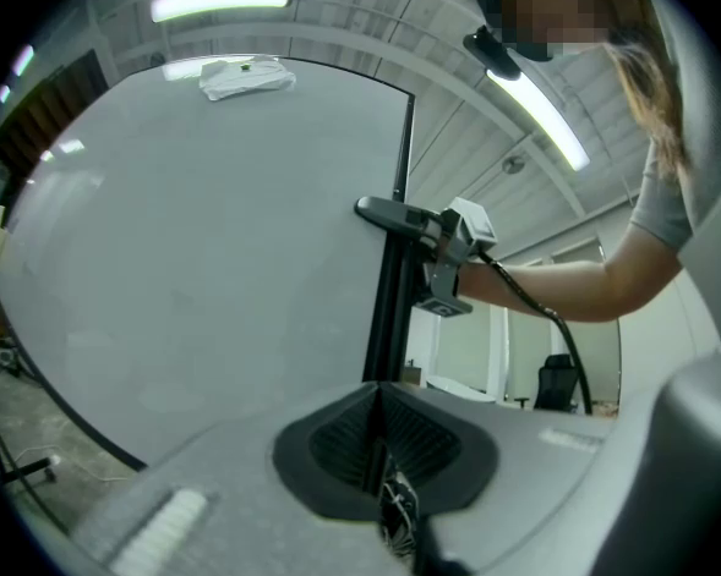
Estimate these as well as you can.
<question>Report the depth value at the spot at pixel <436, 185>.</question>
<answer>1.74 m</answer>
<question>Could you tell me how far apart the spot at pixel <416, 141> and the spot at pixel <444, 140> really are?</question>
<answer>0.25 m</answer>
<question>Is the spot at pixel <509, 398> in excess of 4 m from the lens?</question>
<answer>no</answer>
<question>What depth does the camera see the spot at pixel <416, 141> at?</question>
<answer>1.34 m</answer>
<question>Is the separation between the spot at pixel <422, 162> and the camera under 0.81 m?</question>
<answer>no</answer>
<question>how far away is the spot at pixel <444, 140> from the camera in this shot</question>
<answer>1.26 m</answer>
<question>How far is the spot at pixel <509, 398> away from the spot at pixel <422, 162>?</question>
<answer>3.05 m</answer>
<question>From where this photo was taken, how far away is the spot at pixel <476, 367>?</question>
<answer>2.40 m</answer>
